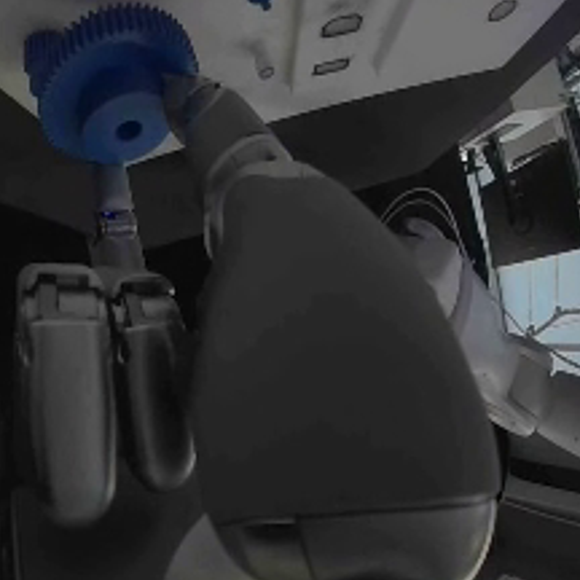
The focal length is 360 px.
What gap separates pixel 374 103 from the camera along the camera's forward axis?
317 mm

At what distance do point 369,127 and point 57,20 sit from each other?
1.068ft

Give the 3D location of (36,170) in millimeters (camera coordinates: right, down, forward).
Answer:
(-202, -75, 234)

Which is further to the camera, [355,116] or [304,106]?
[355,116]

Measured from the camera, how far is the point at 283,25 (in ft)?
0.57

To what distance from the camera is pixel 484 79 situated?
0.33 meters

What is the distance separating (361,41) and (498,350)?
1.295ft

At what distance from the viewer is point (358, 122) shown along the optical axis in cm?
35.1

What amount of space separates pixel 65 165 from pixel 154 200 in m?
0.15

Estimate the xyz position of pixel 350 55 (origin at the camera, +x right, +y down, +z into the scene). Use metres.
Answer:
(0.043, -0.115, 0.208)

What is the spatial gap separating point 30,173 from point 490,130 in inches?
61.67

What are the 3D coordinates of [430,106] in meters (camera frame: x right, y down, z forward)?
(0.158, -0.151, 0.362)

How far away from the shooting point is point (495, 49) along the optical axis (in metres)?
0.26

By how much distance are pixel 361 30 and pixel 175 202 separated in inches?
12.13

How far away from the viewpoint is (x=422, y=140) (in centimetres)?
48.4

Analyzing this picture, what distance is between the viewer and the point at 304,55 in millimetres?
195

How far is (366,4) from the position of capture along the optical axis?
165 millimetres

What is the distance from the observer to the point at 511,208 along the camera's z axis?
4.858 ft

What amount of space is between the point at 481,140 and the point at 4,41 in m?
1.74
